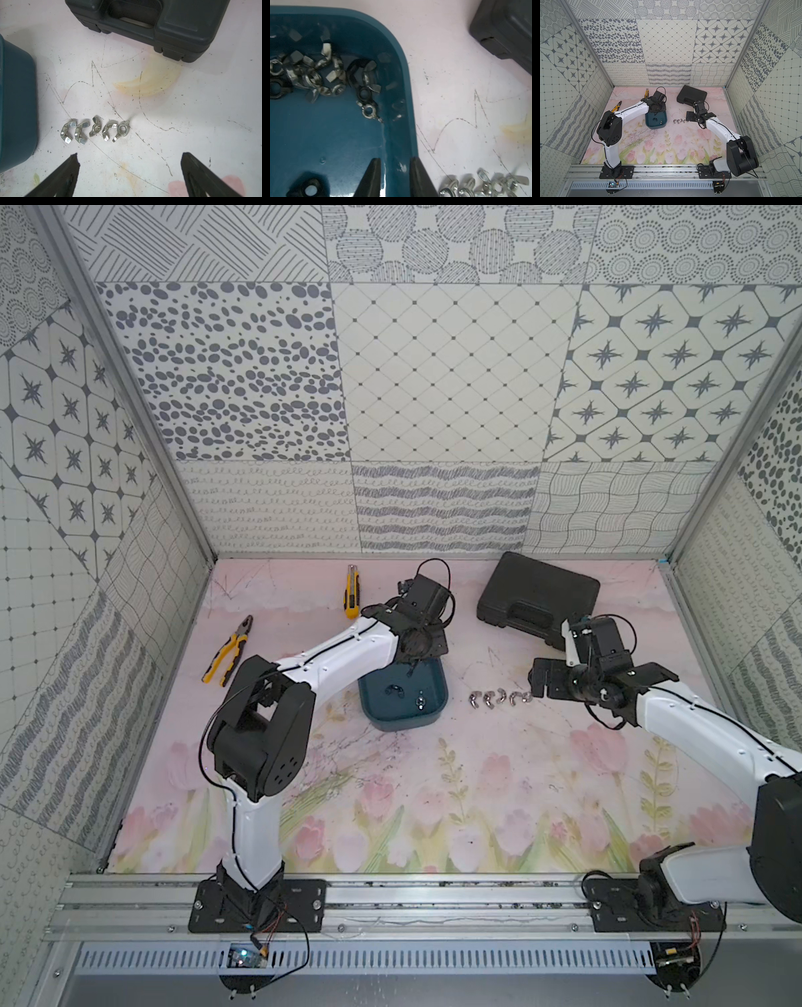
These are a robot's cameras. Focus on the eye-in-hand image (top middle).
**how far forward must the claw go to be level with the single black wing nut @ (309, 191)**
2.6 centimeters

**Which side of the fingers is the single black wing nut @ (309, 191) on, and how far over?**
8.6 centimeters left

